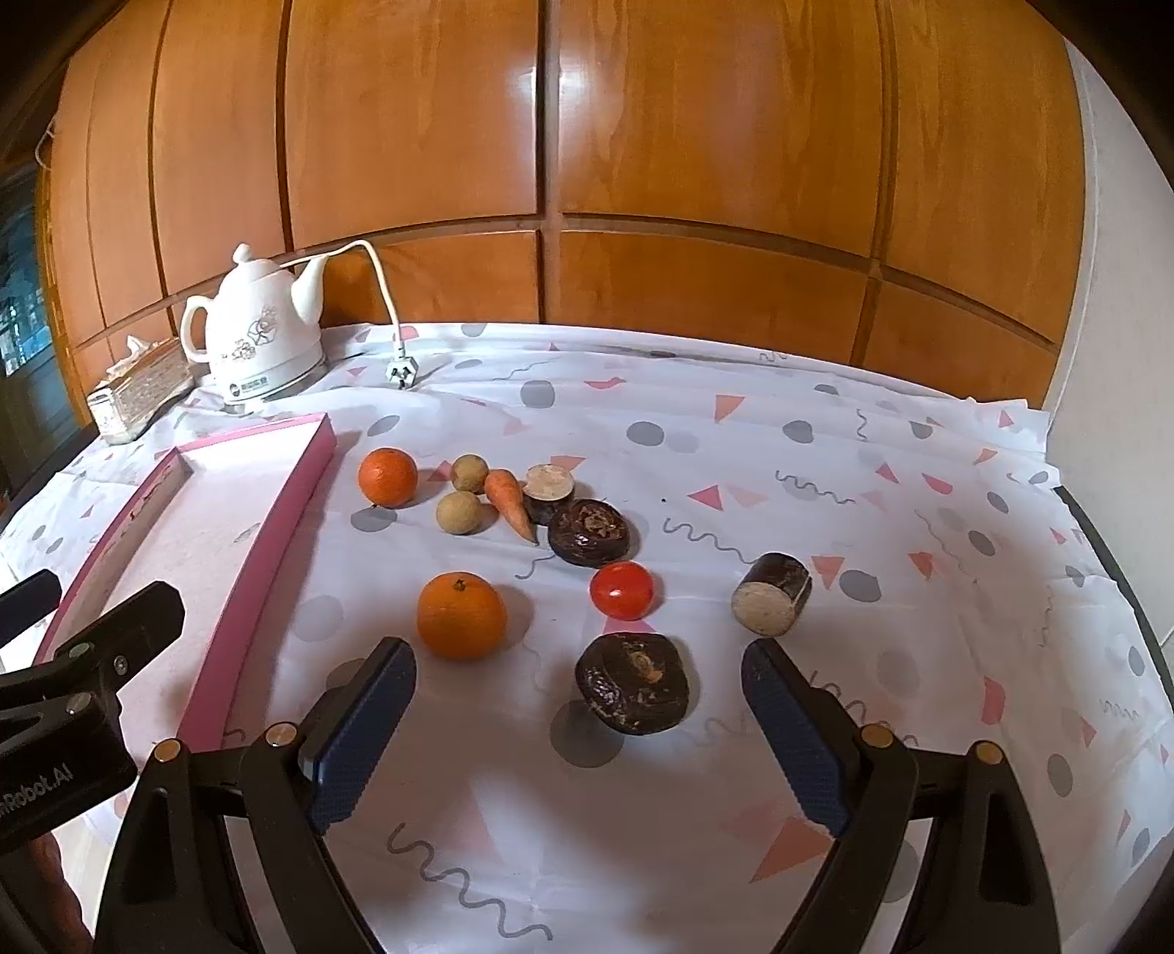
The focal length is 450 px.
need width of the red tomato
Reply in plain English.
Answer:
I'd say 30 mm.
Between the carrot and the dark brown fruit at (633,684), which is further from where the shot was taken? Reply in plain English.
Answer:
Probably the carrot.
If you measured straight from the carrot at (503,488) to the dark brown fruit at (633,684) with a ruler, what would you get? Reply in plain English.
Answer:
approx 152 mm
